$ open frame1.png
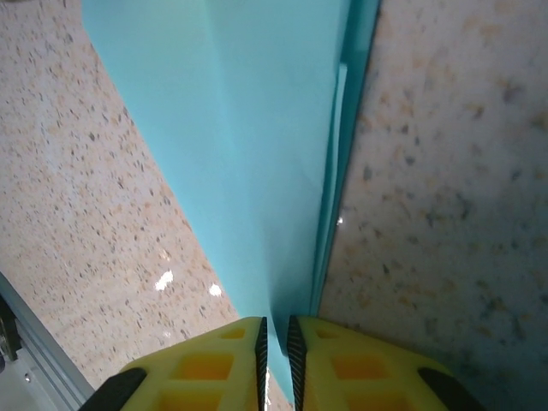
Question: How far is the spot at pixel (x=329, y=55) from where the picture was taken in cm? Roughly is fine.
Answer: approx. 6cm

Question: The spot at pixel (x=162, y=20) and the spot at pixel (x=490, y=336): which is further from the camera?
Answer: the spot at pixel (x=162, y=20)

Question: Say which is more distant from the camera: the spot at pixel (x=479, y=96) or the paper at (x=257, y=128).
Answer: the paper at (x=257, y=128)

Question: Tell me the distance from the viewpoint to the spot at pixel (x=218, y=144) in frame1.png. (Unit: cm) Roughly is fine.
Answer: approx. 9cm

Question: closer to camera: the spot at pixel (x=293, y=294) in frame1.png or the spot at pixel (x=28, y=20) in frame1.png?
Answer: the spot at pixel (x=293, y=294) in frame1.png

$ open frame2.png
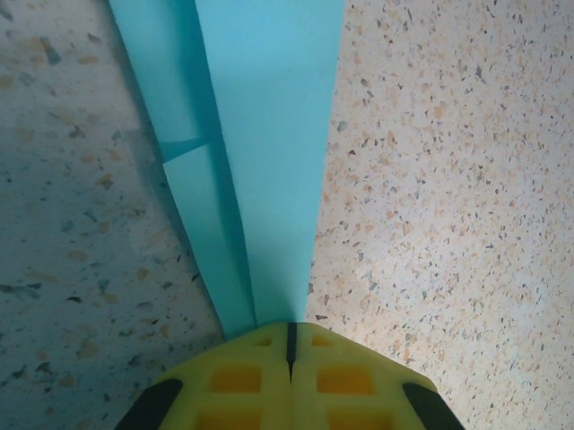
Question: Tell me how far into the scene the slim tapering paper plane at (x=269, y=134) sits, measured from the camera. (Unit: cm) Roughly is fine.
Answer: approx. 8cm

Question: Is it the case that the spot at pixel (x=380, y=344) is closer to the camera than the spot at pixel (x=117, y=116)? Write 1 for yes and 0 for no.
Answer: 0

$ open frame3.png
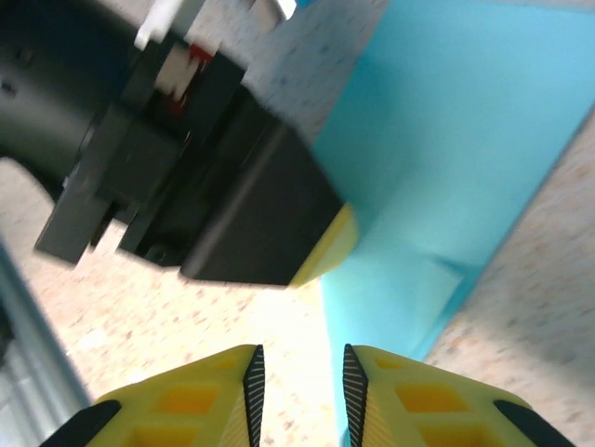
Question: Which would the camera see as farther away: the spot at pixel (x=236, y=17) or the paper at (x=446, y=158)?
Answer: the spot at pixel (x=236, y=17)

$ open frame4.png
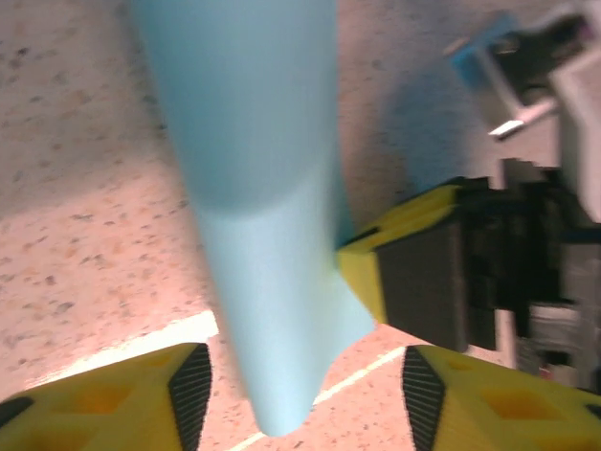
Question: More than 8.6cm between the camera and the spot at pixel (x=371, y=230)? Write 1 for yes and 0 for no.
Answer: 1

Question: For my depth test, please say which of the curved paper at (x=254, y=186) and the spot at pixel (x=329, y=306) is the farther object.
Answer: the spot at pixel (x=329, y=306)

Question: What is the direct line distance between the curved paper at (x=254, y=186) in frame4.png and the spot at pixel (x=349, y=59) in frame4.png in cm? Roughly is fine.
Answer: approx. 8cm

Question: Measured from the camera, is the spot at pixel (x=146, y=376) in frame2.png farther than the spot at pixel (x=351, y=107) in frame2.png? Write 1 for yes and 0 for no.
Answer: 0

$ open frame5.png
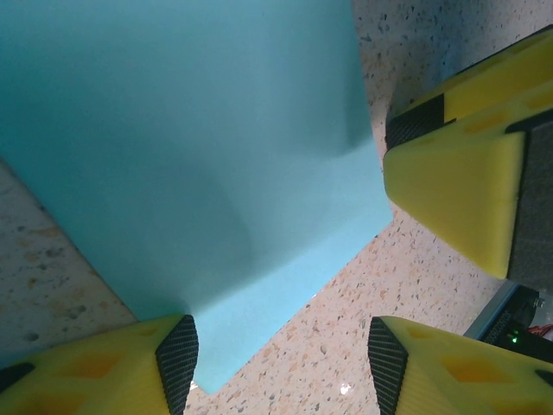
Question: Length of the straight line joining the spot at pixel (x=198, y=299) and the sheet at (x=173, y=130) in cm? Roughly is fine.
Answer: approx. 5cm

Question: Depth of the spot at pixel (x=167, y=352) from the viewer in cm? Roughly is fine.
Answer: approx. 8cm

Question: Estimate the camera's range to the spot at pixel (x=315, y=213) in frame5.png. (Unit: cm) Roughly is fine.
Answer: approx. 12cm

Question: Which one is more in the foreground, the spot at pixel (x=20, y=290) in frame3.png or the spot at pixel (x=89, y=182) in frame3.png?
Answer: the spot at pixel (x=89, y=182) in frame3.png

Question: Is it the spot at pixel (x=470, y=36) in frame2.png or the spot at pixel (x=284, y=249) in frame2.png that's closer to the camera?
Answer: the spot at pixel (x=284, y=249) in frame2.png

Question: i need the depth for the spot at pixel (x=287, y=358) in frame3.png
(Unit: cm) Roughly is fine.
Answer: approx. 18cm

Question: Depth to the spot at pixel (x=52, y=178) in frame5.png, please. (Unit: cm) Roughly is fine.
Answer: approx. 6cm

